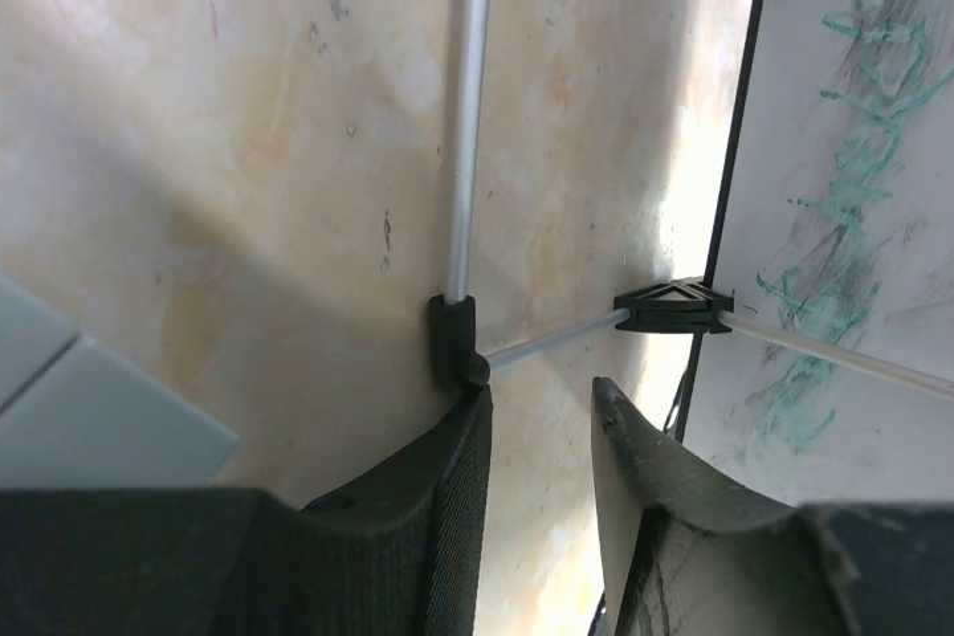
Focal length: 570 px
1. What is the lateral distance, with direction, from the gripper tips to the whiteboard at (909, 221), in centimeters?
right 10.3 cm
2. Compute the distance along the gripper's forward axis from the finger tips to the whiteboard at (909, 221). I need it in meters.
0.042 m
